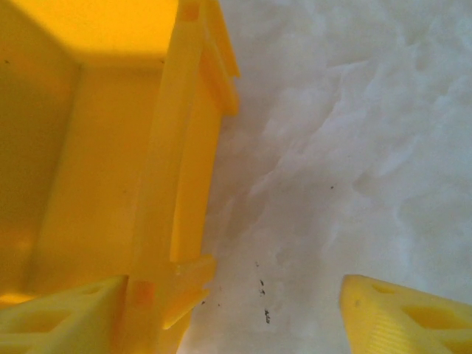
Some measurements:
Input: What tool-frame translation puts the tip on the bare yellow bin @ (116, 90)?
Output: Left: 7.5 centimeters / up: 4.4 centimeters / forward: 12.0 centimeters
